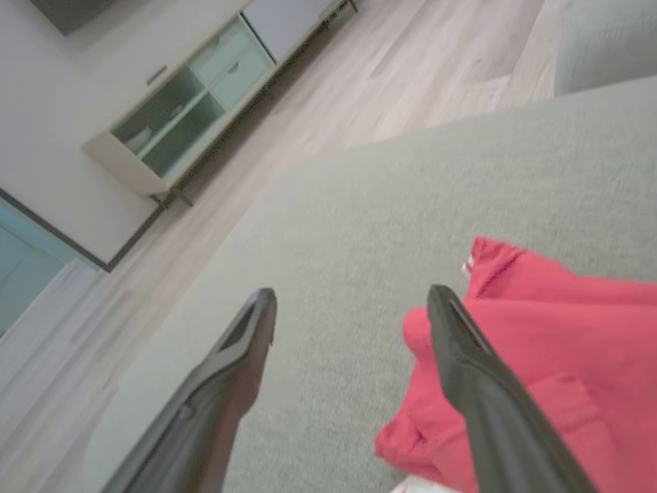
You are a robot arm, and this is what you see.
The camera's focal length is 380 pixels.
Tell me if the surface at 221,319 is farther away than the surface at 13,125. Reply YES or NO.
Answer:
NO
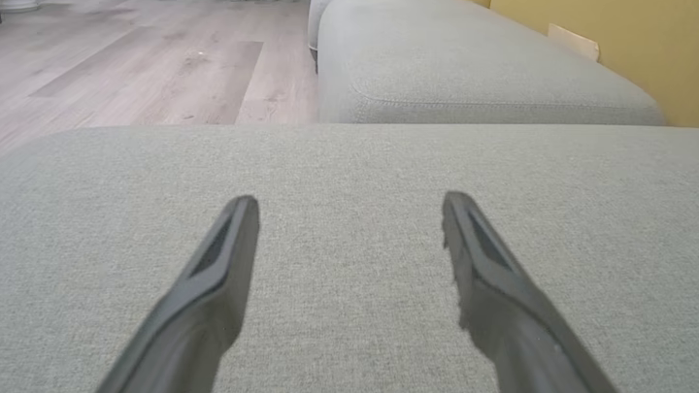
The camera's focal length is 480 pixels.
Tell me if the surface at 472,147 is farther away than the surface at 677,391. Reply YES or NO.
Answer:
YES
